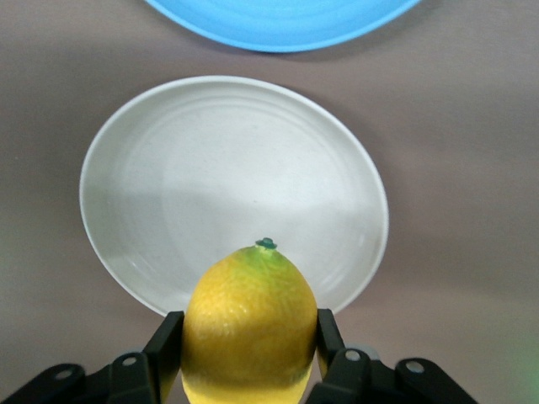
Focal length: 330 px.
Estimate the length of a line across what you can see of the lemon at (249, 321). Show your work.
Physical size ≈ 5.6 cm
Opposite edges: (184, 321), (316, 321)
Size in the image = 316 - 184 = 132 px
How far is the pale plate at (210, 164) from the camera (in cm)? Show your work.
Physical size ≈ 18.2 cm
Opposite edges: (80, 196), (384, 192)
Size in the image = √((384 - 80)² + (196 - 192)²) = 304 px
Distance = focal length × physical size / size in the image = 330 × 18.2 / 304 = 19.8 cm
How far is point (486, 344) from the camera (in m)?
0.279
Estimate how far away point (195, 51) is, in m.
0.178
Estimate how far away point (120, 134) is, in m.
0.186
